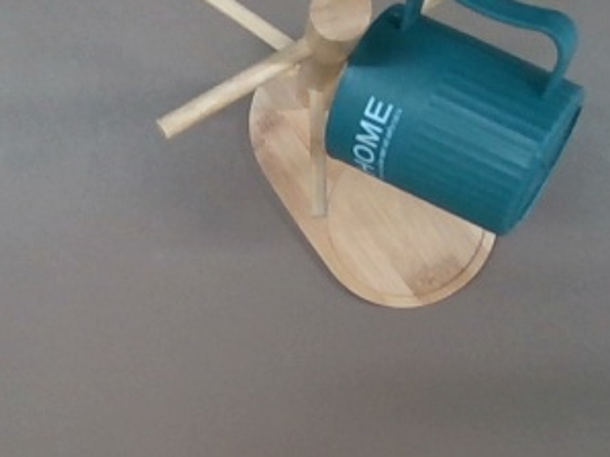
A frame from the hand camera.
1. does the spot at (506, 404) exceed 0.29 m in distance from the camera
Yes.
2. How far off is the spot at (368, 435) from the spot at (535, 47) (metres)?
0.321
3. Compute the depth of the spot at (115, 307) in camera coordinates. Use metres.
0.613
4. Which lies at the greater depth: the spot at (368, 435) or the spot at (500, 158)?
spot at (368, 435)
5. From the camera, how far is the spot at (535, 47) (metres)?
0.615
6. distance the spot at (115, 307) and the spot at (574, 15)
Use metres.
0.409
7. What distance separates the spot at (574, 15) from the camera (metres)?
0.615
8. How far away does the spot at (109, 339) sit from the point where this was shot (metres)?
0.614
